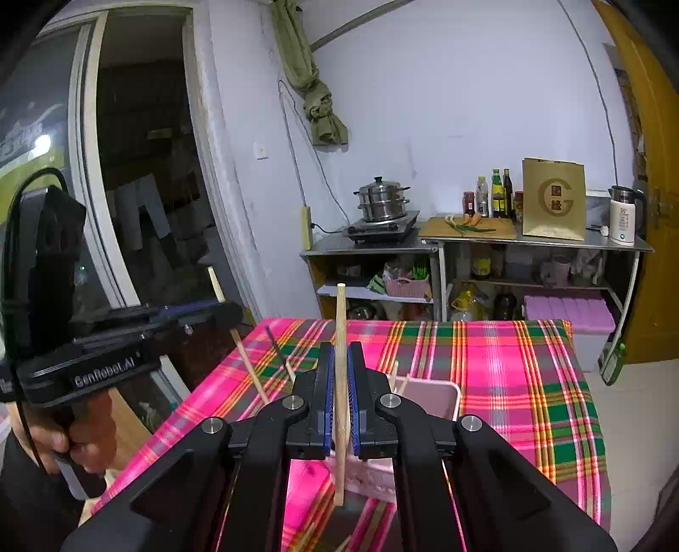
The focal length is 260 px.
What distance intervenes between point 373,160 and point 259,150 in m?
0.699

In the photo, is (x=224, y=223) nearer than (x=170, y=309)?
No

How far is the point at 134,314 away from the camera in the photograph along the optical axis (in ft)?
0.466

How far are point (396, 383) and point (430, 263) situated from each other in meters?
0.930

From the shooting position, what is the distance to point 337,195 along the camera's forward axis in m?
1.689

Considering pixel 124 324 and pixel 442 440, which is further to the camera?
pixel 124 324

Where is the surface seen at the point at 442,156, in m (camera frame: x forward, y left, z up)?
(1.250, -0.584, 0.714)

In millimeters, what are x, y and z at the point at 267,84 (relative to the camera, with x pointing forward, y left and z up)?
(1071, 383, 1085)

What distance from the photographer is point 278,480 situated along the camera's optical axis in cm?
4.9

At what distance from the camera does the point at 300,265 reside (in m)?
1.438

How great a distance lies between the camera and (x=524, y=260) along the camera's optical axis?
1.128 m

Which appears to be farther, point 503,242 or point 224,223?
point 224,223

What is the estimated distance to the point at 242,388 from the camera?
49.3 centimetres

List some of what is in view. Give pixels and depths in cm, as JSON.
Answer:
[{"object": "holder", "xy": [436, 396], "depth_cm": 25.0}]

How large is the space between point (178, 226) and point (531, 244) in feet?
10.338

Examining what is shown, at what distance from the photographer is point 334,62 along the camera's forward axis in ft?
4.031

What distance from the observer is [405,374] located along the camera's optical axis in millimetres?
446

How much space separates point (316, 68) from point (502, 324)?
1630mm
